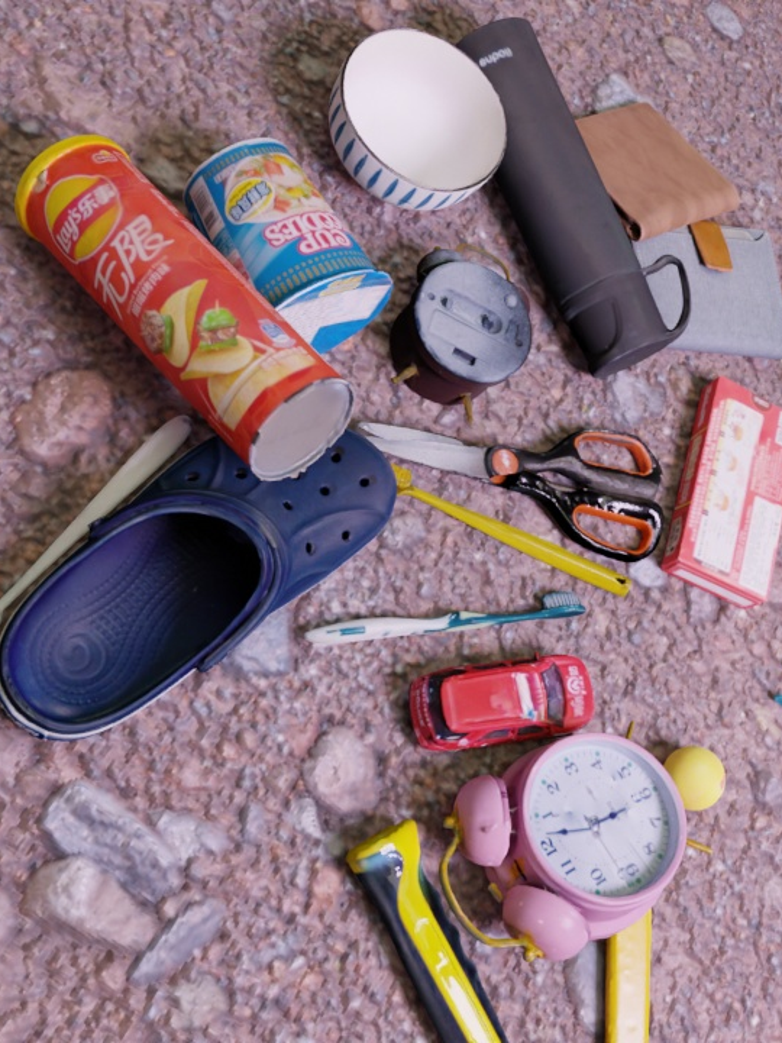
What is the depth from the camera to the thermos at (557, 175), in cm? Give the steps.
Edges: (475, 29), (652, 355)
True size across the line of sight ≈ 25.4 cm
Apparent size = √((652 − 475)² + (355 − 29)²) = 371 px
Focal length ≈ 1330 px
Depth = focal length × true size ÷ apparent size = 1330 × 25.4 ÷ 371 = 91.1 cm
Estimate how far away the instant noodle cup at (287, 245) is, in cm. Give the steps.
Edges: (216, 152), (359, 331)
True size across the line of sight ≈ 13.6 cm
Apparent size = √((359 − 216)² + (331 − 152)²) = 229 px
Depth = focal length × true size ÷ apparent size = 1330 × 13.6 ÷ 229 = 79.0 cm
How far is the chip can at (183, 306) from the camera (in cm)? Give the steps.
Edges: (40, 154), (325, 455)
True size across the line of sight ≈ 22.4 cm
Apparent size = √((325 − 40)² + (455 − 154)²) = 415 px
Depth = focal length × true size ÷ apparent size = 1330 × 22.4 ÷ 415 = 71.8 cm
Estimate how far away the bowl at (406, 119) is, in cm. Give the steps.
Edges: (419, 30), (419, 210)
True size across the line of sight ≈ 11.8 cm
Apparent size = 210 − 30 = 180 px
Depth = focal length × true size ÷ apparent size = 1330 × 11.8 ÷ 180 = 87.2 cm
